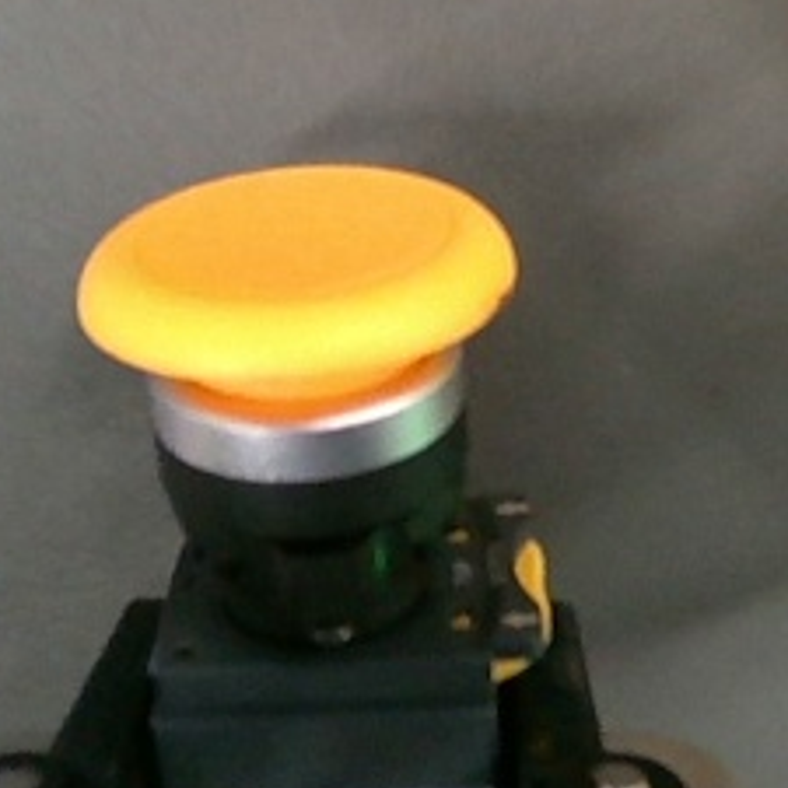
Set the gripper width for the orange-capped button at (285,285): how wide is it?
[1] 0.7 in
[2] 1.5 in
2
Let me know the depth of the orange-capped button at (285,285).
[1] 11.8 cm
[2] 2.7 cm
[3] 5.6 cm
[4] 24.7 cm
1
